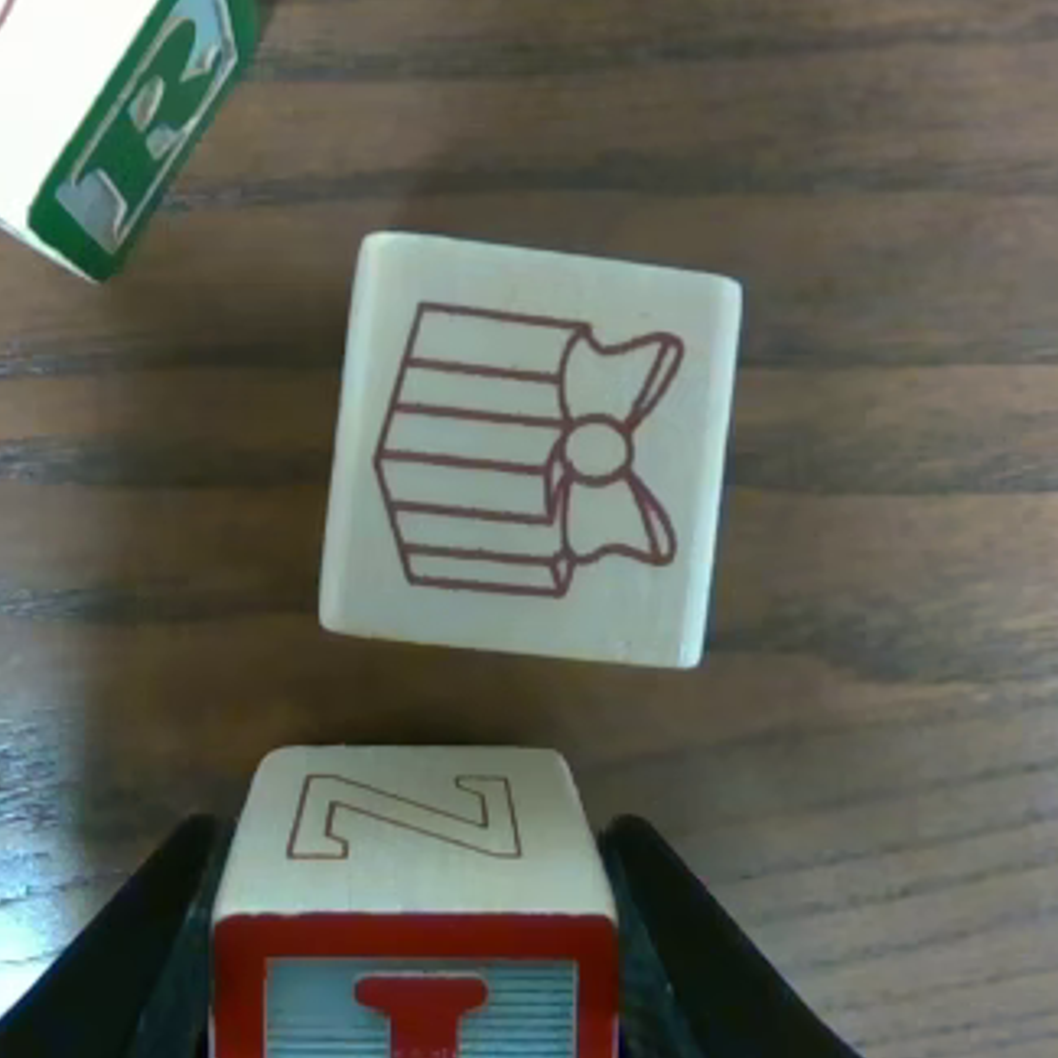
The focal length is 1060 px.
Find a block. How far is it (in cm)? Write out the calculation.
Location: (522, 509)
Edge pixels: (508, 649), (553, 254)
Apparent span = √((553 − 508)² + (649 − 254)²) = 398 px
Physical span ≈ 2.9 cm
Depth = focal length × physical span / apparent span = 1060 × 2.9 / 398 = 7.7 cm
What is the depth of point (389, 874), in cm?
7.9
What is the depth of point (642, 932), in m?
0.073
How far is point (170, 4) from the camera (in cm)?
7.7
